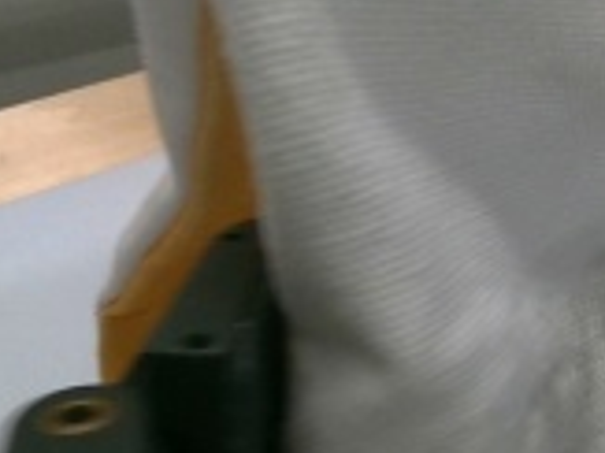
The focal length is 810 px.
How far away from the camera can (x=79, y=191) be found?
1.106 feet

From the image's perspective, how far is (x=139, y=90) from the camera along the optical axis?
1.402 ft

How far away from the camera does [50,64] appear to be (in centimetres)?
173.9

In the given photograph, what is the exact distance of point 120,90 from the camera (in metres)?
0.43

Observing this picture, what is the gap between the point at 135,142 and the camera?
0.39m

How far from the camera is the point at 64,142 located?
393 millimetres
